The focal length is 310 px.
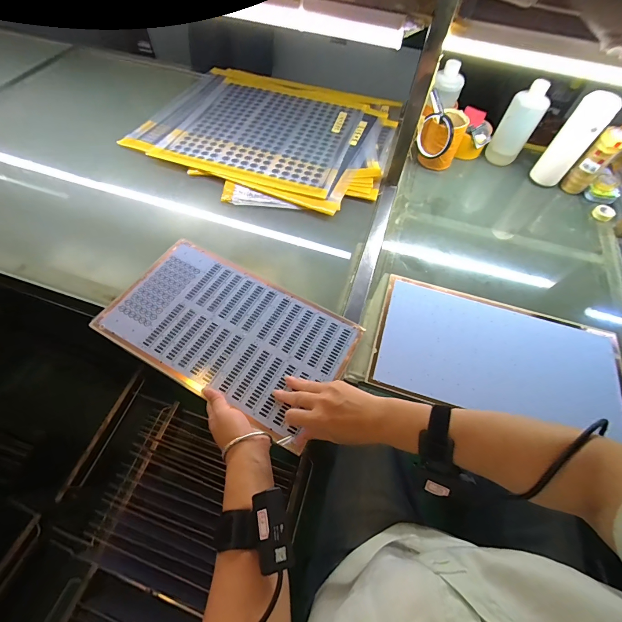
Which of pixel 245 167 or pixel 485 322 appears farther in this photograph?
pixel 245 167

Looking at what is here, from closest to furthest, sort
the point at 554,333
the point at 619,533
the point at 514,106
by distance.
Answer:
1. the point at 619,533
2. the point at 554,333
3. the point at 514,106

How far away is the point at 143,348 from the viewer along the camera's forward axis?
1.602 feet

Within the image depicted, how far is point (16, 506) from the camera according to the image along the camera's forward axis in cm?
71.5

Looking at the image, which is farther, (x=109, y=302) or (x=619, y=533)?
(x=109, y=302)

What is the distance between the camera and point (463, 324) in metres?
0.544

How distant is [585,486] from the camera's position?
0.267 metres

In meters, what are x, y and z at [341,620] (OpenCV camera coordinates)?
(0.023, 0.240, 0.242)

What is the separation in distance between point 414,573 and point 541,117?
31.45 inches

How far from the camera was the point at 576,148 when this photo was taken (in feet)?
2.015

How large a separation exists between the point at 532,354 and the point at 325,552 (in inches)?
18.68

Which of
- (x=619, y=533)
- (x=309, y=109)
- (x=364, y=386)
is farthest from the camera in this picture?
(x=309, y=109)

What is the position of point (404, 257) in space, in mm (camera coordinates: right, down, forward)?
(186, -106, 619)

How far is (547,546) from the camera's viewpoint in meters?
0.467

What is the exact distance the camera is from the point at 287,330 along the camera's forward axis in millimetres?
522

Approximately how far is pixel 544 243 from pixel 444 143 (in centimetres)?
30.8

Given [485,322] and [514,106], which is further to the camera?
[514,106]

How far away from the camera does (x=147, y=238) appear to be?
2.201 ft

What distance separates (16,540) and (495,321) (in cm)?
114.0

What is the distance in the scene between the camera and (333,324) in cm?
53.0

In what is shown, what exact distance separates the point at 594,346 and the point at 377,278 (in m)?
0.389

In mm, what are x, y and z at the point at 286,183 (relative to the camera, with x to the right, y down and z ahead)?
(-54, -280, 682)

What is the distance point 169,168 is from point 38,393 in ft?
3.352
